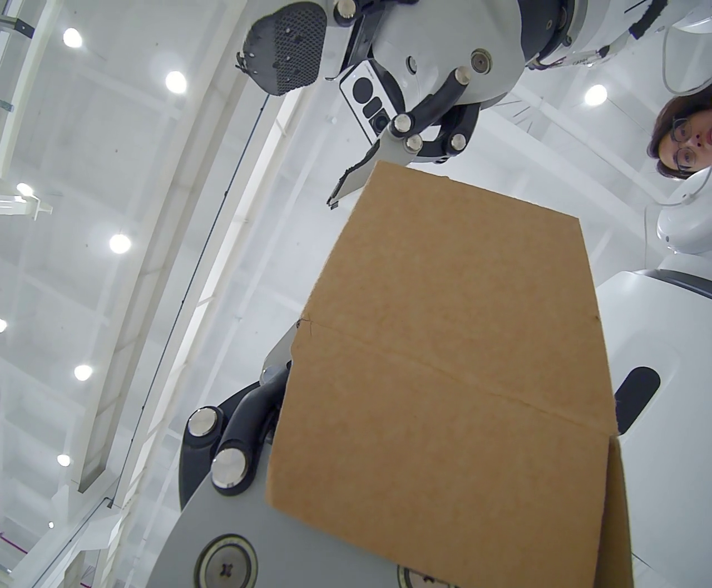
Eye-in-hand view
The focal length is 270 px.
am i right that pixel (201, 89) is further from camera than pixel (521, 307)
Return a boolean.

True

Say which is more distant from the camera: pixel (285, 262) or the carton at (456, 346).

pixel (285, 262)

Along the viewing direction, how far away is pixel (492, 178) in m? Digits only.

2.90

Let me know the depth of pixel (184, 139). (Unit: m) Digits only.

2.37

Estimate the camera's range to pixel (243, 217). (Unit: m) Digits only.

2.77

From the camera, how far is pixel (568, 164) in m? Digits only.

2.72

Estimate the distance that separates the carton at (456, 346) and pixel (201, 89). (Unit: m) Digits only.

3.14

